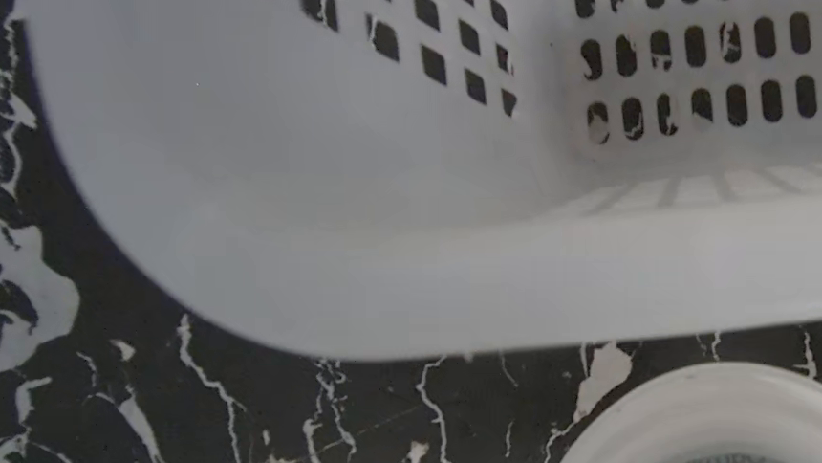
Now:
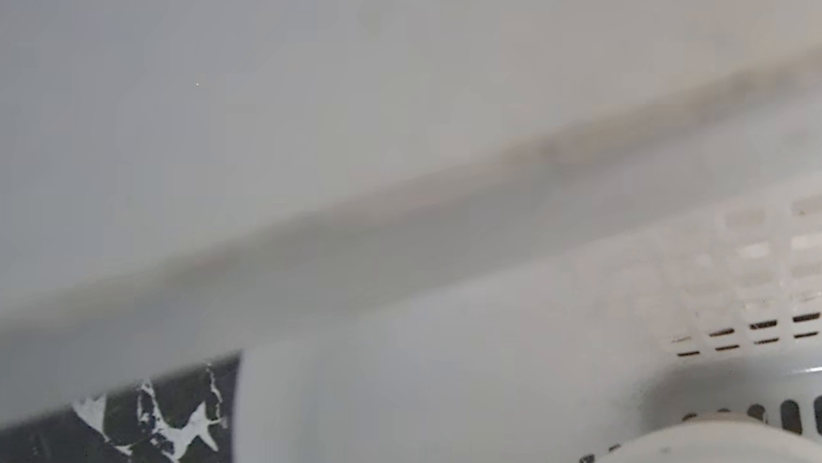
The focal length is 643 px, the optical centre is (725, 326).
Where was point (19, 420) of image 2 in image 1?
out of view
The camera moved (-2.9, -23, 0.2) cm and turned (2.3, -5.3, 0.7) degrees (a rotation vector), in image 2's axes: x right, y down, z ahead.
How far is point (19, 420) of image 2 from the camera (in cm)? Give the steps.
Match in image 1: out of view, so can't triangulate
Depth by eye ≈ 20.7 cm
